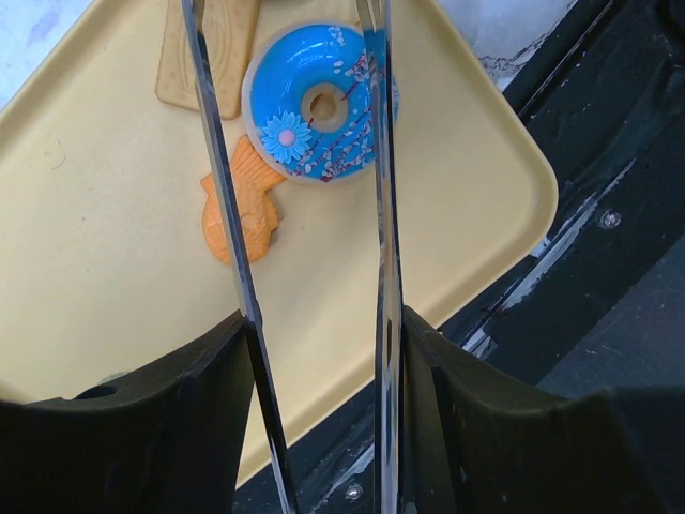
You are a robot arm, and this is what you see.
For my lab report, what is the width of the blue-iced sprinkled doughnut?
about 2.2 in
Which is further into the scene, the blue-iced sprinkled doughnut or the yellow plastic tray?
the yellow plastic tray
